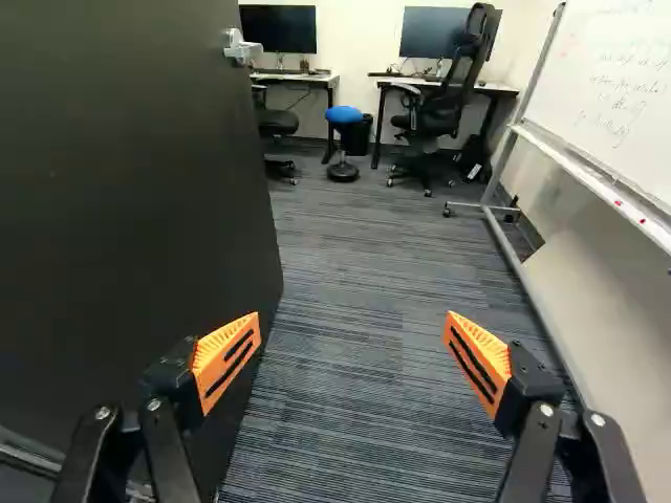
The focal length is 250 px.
### Find the blue-topped stool and give the pixel.
(344,113)

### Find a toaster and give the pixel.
toaster not visible

### ok so the spot at (434,100) and the spot at (441,298), which one is further away from the camera in this shot
the spot at (434,100)

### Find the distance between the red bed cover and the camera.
not found

### In terms of distance to the camera, which is greater: the spot at (527,121) or the spot at (434,60)?
the spot at (434,60)

